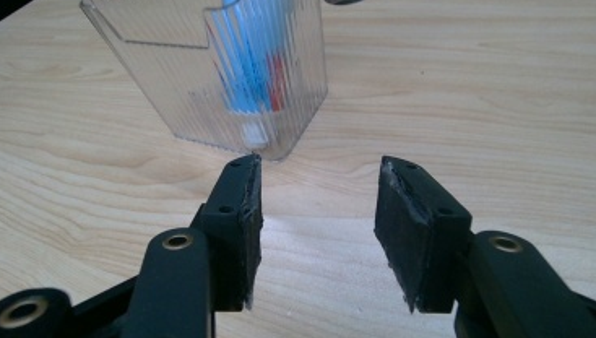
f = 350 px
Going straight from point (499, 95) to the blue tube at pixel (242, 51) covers 168 millimeters.
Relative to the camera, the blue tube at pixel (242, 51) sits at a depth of 168 millimeters.
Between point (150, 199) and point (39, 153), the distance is 139 millimeters.
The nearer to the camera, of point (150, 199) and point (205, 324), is point (205, 324).
